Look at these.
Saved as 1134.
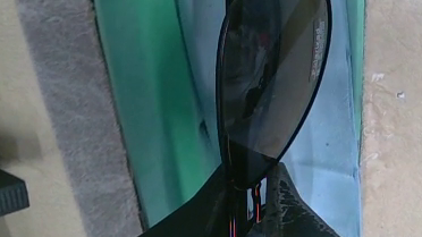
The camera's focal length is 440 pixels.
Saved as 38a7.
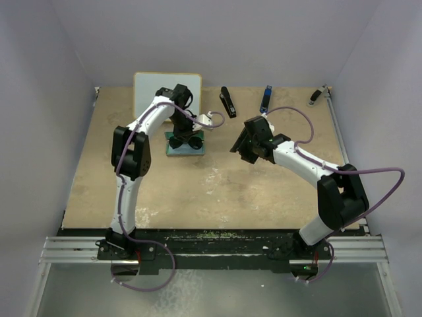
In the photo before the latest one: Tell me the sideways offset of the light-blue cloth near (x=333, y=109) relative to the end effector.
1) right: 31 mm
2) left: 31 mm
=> 1
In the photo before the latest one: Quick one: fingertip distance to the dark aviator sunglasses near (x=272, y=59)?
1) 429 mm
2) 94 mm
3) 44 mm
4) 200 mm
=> 3
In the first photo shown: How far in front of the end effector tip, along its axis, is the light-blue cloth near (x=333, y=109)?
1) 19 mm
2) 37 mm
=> 2
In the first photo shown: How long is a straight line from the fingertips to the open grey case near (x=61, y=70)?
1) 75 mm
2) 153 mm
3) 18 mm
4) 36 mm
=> 1
